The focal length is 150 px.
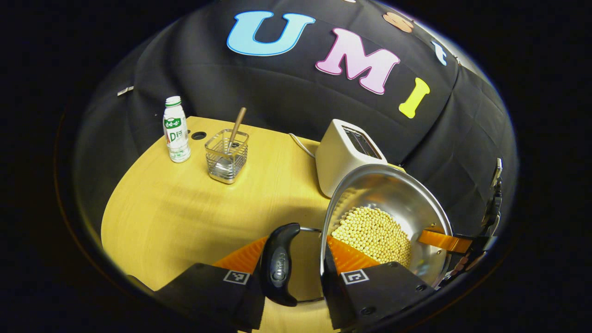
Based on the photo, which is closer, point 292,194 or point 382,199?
point 382,199

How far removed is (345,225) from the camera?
0.18 meters

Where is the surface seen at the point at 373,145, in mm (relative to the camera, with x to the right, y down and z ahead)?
(215, -74, 369)

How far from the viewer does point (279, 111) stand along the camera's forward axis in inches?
24.26

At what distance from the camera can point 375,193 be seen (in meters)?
0.22

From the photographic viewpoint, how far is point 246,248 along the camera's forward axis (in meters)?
0.10

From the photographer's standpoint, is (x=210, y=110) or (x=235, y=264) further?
(x=210, y=110)

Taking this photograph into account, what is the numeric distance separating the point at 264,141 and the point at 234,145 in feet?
0.64

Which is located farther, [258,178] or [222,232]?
[258,178]

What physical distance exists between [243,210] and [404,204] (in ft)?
1.08

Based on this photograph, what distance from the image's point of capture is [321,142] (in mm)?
489

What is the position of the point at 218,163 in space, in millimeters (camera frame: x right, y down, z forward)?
(-177, -16, 309)

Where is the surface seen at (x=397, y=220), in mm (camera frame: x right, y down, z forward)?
(193, 111, 216)

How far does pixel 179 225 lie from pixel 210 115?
0.57 metres

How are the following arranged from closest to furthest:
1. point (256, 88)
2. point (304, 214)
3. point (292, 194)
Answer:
point (304, 214) < point (292, 194) < point (256, 88)

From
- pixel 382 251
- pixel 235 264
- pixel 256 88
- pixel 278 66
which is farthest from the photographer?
pixel 256 88

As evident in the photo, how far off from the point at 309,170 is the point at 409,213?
0.32 m

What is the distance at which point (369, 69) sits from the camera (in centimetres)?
46.2

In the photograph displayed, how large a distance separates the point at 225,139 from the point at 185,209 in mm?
212

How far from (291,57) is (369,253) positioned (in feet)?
2.35

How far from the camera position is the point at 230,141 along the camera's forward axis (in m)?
0.33

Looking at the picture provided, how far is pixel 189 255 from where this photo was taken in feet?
0.56

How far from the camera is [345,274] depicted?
61mm
